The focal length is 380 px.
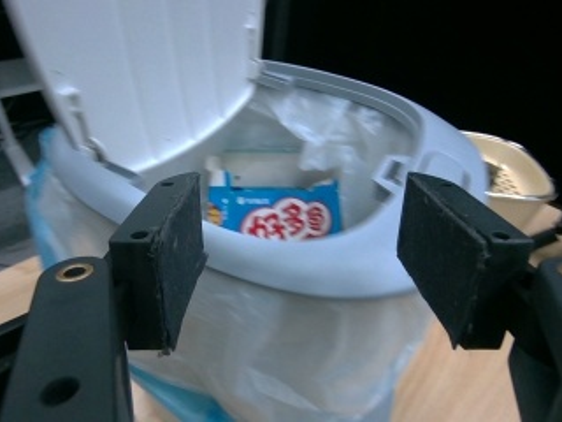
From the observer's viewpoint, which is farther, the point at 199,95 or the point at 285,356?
the point at 199,95

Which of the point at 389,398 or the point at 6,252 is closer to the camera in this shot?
the point at 389,398

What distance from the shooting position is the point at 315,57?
1.623m

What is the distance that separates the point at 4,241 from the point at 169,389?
1.446 metres

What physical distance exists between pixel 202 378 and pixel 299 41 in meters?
1.609

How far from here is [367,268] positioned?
0.427 feet

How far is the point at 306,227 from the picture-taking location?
0.960ft

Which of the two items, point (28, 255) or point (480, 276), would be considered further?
point (28, 255)

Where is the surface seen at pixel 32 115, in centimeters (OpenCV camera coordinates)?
(-126.8, -48.9, 190.1)

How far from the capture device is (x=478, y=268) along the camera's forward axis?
0.075 meters

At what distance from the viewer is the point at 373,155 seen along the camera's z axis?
0.847 ft

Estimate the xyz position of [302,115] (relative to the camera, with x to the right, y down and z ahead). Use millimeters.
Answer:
(16, -69, 273)

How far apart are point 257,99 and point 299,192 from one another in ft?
0.252

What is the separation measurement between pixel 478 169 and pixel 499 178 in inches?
12.64

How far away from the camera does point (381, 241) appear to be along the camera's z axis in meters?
0.137

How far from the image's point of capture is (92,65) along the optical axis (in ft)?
0.523

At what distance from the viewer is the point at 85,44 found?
0.505 feet

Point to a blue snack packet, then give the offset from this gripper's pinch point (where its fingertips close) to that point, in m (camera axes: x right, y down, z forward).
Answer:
(281, 211), offset (-0.008, -0.006, 0.187)
